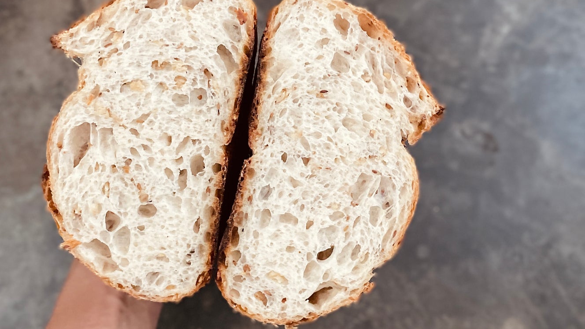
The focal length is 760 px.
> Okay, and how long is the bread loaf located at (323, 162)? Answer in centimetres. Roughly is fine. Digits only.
15
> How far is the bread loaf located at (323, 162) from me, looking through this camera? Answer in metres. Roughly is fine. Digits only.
0.33
